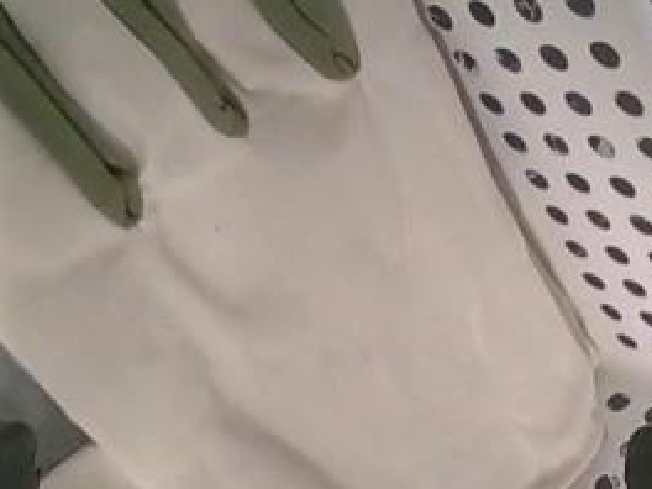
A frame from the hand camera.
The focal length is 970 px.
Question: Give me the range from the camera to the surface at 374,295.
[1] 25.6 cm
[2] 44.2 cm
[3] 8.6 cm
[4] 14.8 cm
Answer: 1

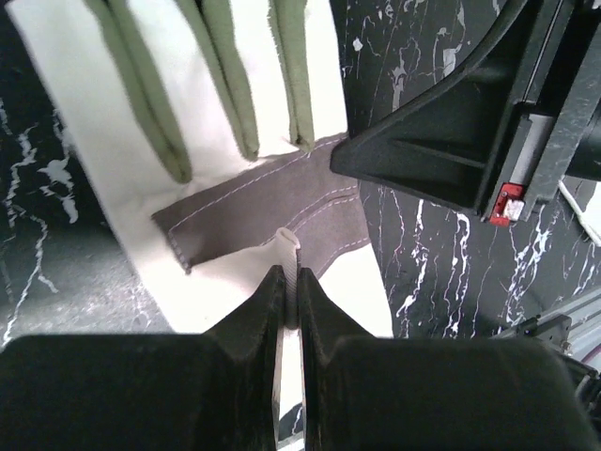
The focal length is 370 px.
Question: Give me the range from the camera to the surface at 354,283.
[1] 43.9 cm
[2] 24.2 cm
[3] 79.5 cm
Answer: 2

